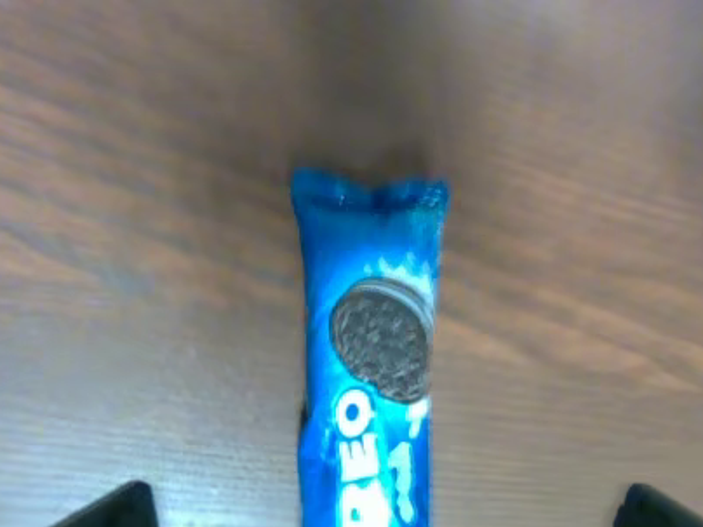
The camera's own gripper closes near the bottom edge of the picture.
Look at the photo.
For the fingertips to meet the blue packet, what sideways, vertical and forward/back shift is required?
Left 0.1 inches, up 0.4 inches and forward 5.0 inches
